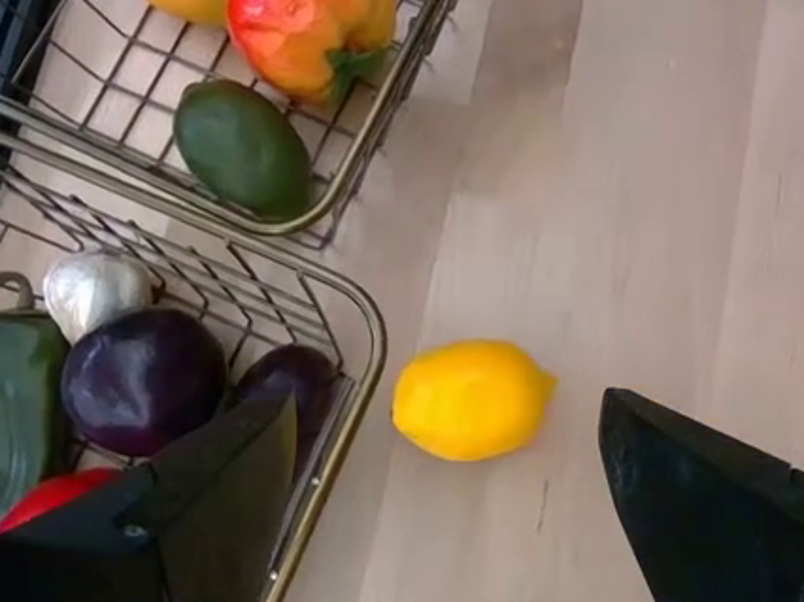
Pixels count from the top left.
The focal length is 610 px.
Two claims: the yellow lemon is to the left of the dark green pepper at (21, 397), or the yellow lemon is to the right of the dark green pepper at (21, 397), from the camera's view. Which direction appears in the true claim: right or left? right
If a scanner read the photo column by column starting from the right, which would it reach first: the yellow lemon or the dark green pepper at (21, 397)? the yellow lemon
